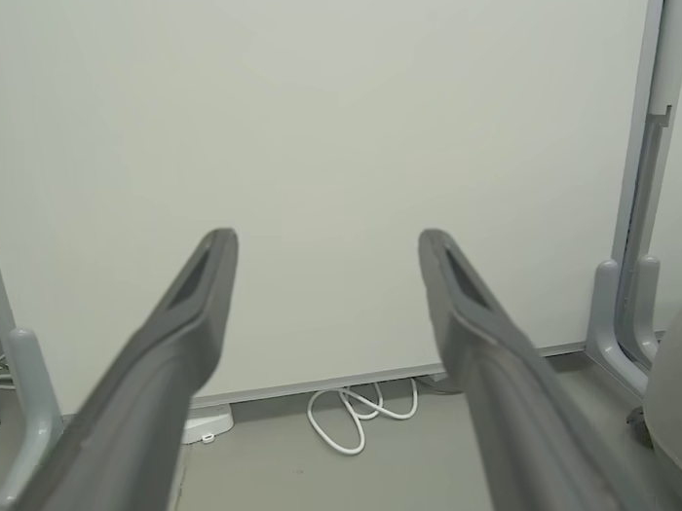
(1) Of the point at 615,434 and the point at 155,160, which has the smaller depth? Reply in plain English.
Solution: Going with the point at 155,160.
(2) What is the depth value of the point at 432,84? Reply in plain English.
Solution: Maybe 651 mm.
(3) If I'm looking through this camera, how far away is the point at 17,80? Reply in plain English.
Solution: I'd estimate 574 mm.
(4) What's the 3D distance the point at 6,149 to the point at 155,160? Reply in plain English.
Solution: ~189 mm
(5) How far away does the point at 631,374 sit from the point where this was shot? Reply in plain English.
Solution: It's roughly 818 mm from the lens.
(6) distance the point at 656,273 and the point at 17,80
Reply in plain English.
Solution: About 1034 mm, straight-line.
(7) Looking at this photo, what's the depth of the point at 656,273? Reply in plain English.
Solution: Somewhere near 836 mm.
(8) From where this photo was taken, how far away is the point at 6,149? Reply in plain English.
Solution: The depth is 607 mm.
